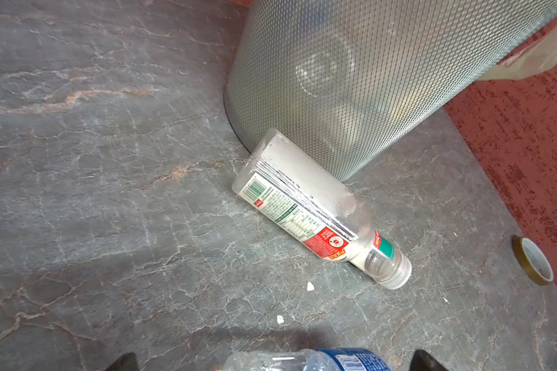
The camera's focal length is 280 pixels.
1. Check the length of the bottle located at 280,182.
20.2cm
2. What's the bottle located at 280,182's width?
6.7cm
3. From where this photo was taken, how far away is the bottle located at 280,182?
24.3cm
